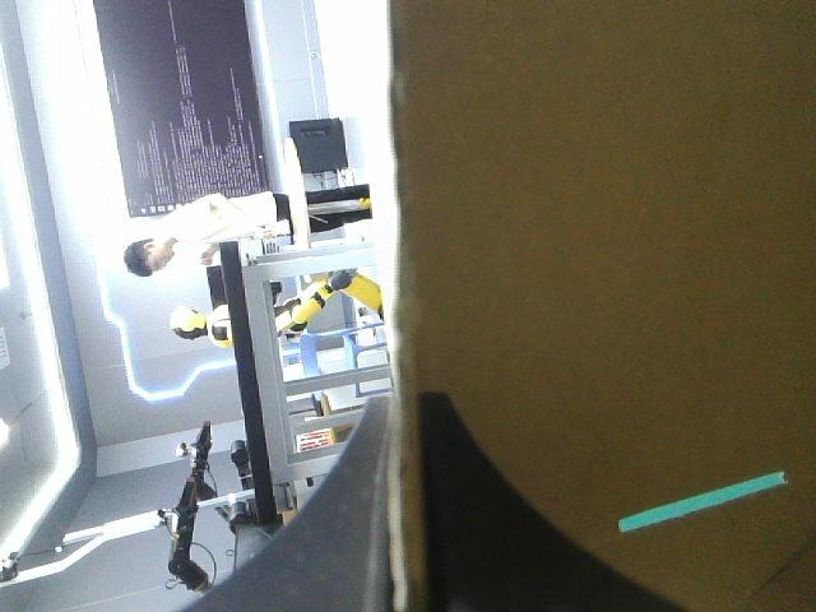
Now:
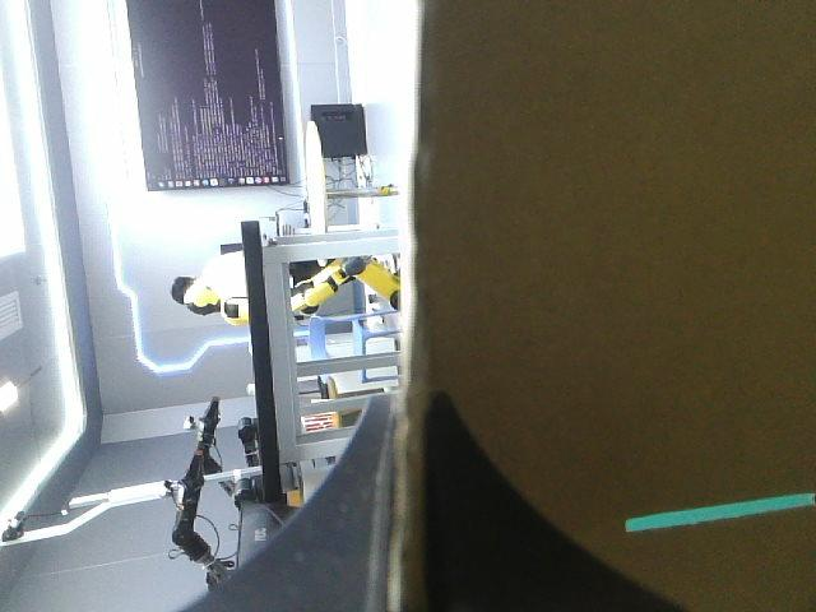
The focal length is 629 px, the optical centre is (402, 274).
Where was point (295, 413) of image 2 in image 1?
[285, 432]
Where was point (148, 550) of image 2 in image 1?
[145, 582]
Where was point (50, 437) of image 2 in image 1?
[43, 474]
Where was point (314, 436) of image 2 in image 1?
[308, 454]
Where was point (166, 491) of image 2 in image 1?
[160, 520]
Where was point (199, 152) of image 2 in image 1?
[180, 175]
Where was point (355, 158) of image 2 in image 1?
[336, 172]
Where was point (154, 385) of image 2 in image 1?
[147, 414]
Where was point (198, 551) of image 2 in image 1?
[195, 579]
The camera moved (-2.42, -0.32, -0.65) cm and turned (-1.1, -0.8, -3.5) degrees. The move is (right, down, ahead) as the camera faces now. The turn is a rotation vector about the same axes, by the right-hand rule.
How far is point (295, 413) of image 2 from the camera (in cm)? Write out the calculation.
Same point in image 1: (285, 432)
Lens distortion: small
With the camera's turn undone = (285, 432) rotated by (1.1, 0.8, 3.5) degrees = (286, 412)
Disparity in x = 286 - 295 = -9 px, too small to triangulate
Depth by eye ~ 193.9 cm
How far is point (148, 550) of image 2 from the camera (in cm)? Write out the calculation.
Same point in image 1: (145, 582)
Lens distortion: small
With the camera's turn undone = (145, 582) rotated by (1.1, 0.8, 3.5) degrees = (140, 550)
Disparity in x = 140 - 148 = -8 px, too small to triangulate
Depth by eye ~ 438.7 cm
